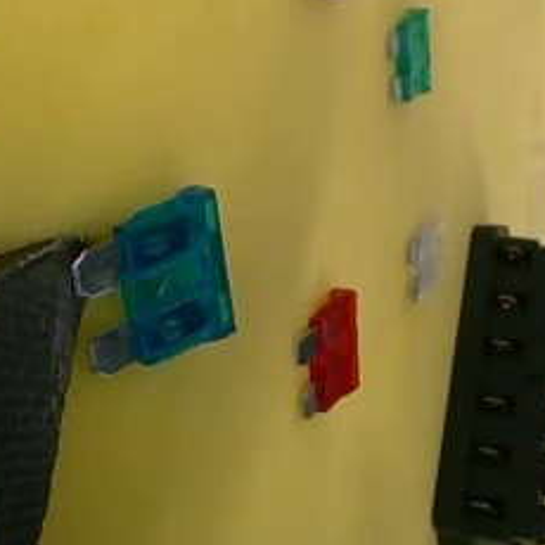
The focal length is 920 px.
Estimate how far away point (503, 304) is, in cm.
27.7
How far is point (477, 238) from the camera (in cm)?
28.2
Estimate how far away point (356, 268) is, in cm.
17.3
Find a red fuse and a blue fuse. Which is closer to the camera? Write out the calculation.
Red fuse: at (332, 340), depth: about 15.2 cm
Blue fuse: at (162, 257), depth: about 9.8 cm
Compare the depths: 9.8 < 15.2
Closer: blue fuse
